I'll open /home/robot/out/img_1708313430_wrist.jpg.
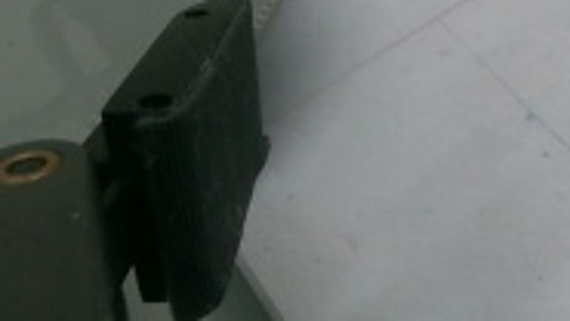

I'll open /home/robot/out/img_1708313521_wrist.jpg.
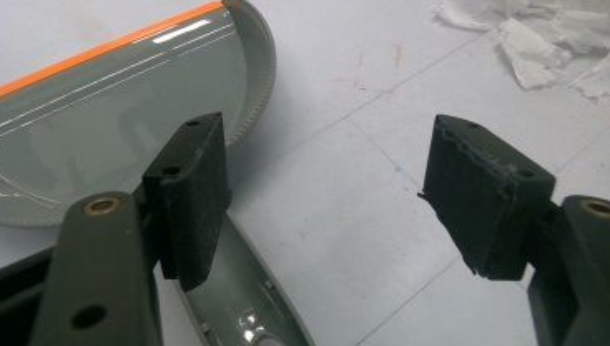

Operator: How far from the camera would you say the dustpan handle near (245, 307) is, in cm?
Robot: Approx. 11.8 centimetres
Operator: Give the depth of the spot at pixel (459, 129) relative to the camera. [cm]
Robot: Approx. 9.9 centimetres
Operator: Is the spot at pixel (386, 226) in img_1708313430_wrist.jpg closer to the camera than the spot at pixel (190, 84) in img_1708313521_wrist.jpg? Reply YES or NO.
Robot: YES
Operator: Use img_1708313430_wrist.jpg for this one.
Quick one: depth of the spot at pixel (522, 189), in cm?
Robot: Approx. 16.6 centimetres
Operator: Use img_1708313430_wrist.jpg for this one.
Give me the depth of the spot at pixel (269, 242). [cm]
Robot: Approx. 17.2 centimetres
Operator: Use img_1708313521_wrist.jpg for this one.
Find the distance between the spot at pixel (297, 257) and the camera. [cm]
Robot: Approx. 16.1 centimetres
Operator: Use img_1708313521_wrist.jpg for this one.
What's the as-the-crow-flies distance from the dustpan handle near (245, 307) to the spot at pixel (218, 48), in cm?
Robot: Approx. 17.1 centimetres
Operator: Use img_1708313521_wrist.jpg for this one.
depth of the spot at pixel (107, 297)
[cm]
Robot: Approx. 5.5 centimetres
